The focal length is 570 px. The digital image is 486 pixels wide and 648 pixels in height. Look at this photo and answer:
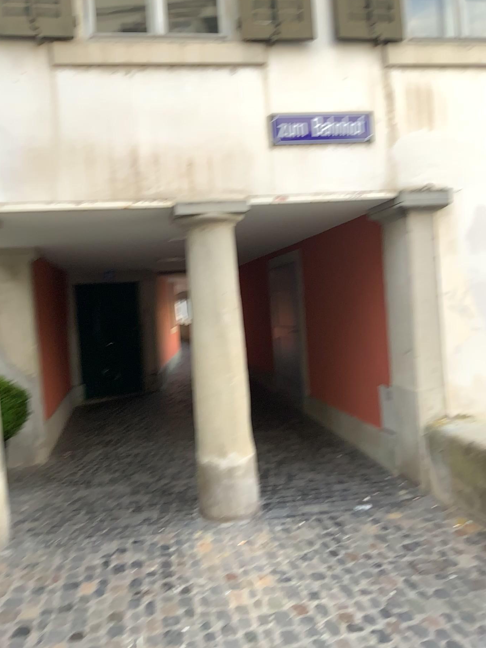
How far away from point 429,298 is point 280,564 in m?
2.21

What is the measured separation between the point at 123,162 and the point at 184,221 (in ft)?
1.97

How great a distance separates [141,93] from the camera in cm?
384

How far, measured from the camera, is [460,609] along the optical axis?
2769 millimetres

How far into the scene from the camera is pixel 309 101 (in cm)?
406

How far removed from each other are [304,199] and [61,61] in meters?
1.86

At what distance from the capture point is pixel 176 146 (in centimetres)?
389

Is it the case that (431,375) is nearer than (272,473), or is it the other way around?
(431,375)

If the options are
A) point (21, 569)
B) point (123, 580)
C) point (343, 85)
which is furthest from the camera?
point (343, 85)

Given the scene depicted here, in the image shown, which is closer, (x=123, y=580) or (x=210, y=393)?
(x=123, y=580)

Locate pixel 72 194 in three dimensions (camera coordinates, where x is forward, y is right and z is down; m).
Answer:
(3.76, -1.13, -0.86)

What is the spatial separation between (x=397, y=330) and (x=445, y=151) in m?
1.39

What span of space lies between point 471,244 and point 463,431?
138cm

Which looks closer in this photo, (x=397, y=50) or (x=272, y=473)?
(x=397, y=50)

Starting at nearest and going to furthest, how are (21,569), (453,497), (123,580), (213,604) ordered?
1. (213,604)
2. (123,580)
3. (21,569)
4. (453,497)

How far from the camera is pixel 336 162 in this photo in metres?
4.11

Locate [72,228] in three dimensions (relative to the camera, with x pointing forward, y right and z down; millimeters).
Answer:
(4396, -1315, -734)

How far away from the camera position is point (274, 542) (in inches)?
142

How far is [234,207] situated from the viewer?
12.8 feet

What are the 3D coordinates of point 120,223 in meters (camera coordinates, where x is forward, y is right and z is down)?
(4.22, -0.91, -0.74)

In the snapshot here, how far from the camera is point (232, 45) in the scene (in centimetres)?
394

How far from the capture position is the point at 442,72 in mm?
4234

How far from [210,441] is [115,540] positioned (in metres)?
0.89
